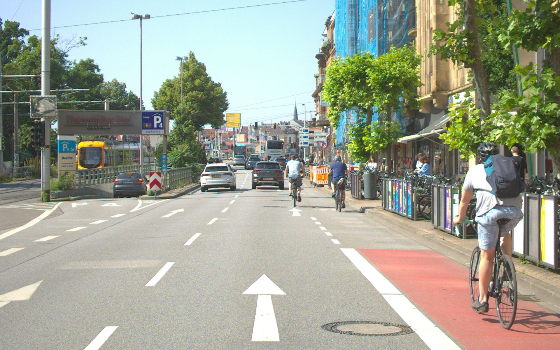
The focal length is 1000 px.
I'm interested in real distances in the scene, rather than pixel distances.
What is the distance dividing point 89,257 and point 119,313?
21.5 ft

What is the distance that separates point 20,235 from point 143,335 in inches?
581

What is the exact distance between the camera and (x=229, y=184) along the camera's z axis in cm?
5132

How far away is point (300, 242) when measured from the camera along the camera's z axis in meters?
19.8

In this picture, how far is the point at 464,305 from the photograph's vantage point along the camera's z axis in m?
11.3

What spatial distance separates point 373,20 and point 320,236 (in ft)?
128

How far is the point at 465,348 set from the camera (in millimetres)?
8562

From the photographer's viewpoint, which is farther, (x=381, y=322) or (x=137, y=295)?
(x=137, y=295)

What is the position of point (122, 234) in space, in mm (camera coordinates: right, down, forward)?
(-3496, 1403, 22365)

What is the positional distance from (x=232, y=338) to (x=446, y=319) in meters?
2.58

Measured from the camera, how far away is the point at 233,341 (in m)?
8.71

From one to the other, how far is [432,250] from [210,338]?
1018 centimetres

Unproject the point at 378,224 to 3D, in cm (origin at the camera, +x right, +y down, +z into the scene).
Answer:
(268, 140, 2664)

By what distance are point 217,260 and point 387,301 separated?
5101 mm

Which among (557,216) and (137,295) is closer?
(137,295)

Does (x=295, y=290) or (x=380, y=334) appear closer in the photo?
(x=380, y=334)

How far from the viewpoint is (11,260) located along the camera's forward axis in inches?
665

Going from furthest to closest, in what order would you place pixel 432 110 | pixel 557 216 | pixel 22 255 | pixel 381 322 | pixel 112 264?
pixel 432 110, pixel 22 255, pixel 112 264, pixel 557 216, pixel 381 322

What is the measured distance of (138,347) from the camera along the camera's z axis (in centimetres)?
855

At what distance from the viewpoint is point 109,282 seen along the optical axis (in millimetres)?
13415

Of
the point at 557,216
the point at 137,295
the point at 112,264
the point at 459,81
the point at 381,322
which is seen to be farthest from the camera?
the point at 459,81

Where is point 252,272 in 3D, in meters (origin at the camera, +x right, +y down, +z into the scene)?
(-0.37, 1.43, 14.21)

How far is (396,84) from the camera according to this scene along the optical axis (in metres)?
39.8
